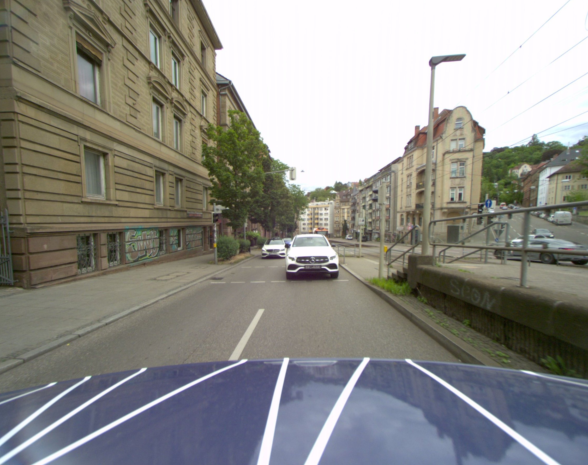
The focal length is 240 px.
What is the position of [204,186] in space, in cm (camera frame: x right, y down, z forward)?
(-671, -338, 1766)

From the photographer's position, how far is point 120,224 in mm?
9477

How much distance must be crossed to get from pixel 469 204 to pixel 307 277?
1435 inches

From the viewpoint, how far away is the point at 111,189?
9030 millimetres

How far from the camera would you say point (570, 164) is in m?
66.2

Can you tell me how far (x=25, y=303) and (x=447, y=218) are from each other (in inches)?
1719

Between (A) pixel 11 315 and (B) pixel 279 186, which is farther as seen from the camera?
(B) pixel 279 186

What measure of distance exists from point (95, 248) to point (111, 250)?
2.58ft

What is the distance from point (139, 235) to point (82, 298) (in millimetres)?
4867

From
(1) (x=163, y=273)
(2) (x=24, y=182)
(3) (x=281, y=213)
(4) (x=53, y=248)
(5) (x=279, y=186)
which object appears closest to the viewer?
(2) (x=24, y=182)

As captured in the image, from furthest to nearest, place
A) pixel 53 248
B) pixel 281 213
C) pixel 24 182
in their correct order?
pixel 281 213 > pixel 53 248 > pixel 24 182

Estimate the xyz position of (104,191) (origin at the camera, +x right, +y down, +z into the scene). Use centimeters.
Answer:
(-725, -156, 888)

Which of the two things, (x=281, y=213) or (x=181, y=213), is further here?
(x=281, y=213)

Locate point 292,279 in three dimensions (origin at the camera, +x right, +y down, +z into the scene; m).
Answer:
(-0.07, 1.77, 8.85)

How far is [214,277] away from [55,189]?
222 inches

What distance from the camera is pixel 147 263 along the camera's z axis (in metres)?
11.0

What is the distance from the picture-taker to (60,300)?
5.87 meters

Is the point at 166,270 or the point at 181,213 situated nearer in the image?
the point at 166,270

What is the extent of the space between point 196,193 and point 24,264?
10792 millimetres

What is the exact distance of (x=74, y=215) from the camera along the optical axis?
751 centimetres

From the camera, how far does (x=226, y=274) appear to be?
1063 centimetres

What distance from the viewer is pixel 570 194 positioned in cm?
6851

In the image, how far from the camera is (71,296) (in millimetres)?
6306
